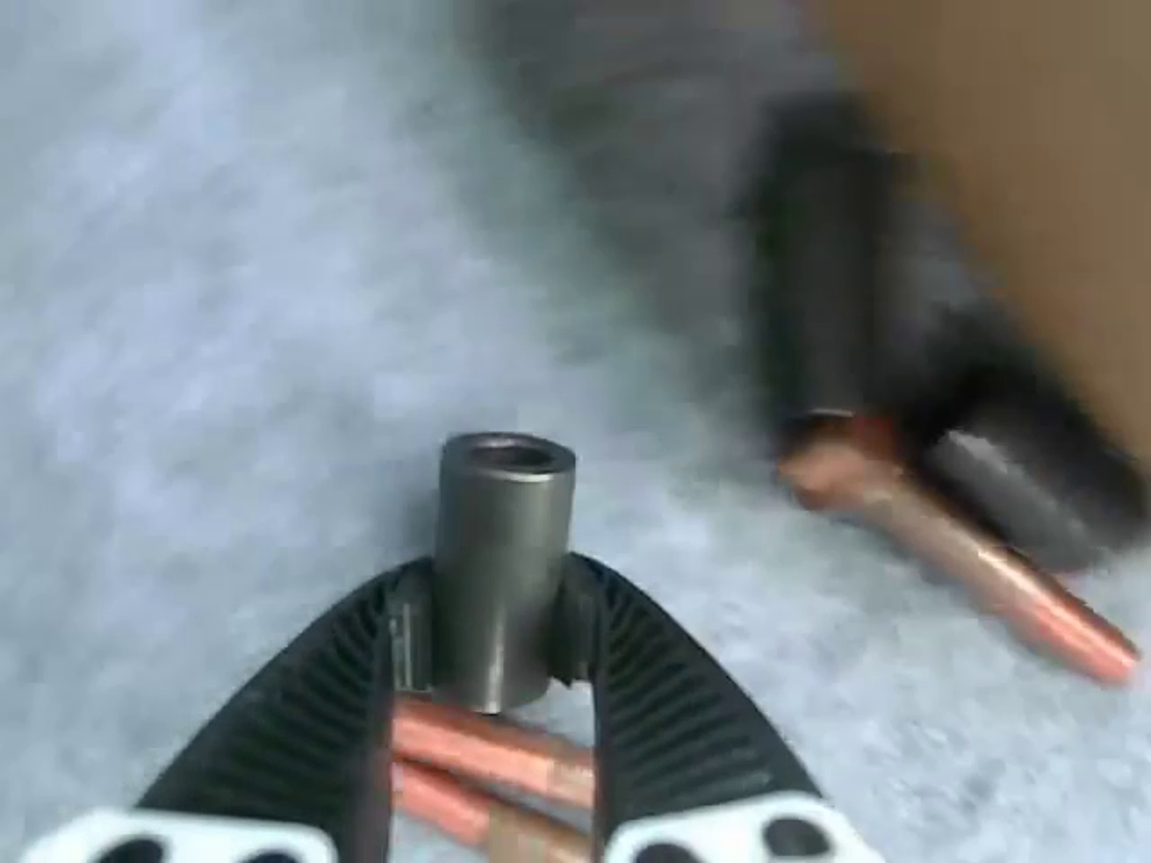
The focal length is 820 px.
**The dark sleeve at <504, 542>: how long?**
3.9 cm

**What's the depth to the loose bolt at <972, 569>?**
13.2 cm

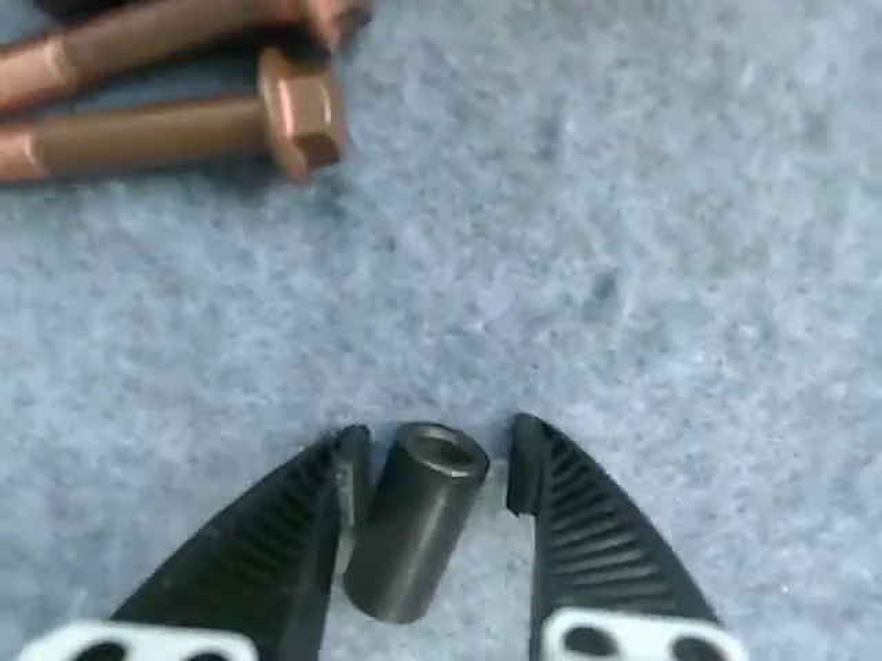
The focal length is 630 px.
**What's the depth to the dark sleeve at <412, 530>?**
10.6 cm

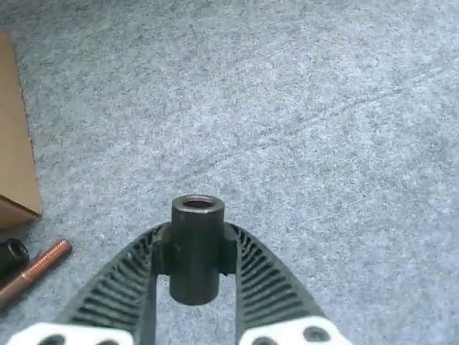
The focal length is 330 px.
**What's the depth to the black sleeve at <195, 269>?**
11.3 cm

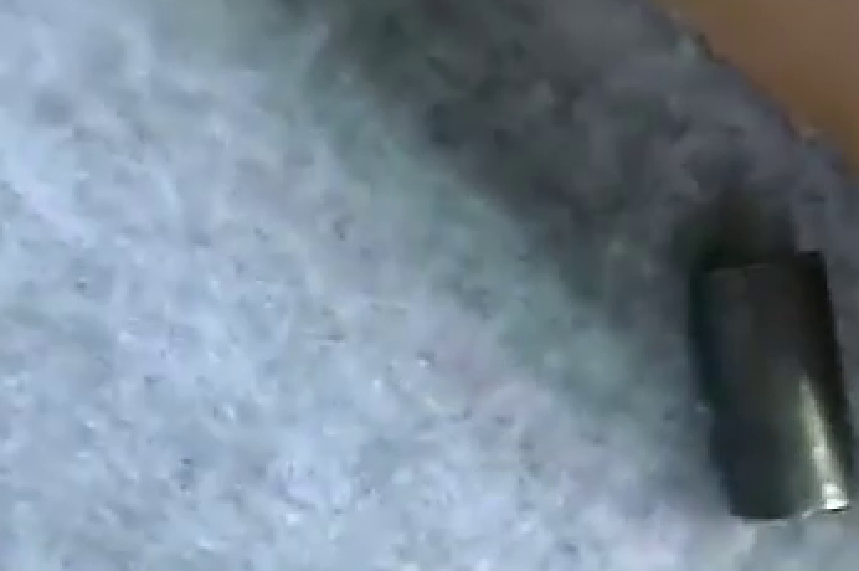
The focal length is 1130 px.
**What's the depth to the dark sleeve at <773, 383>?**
15.2 cm

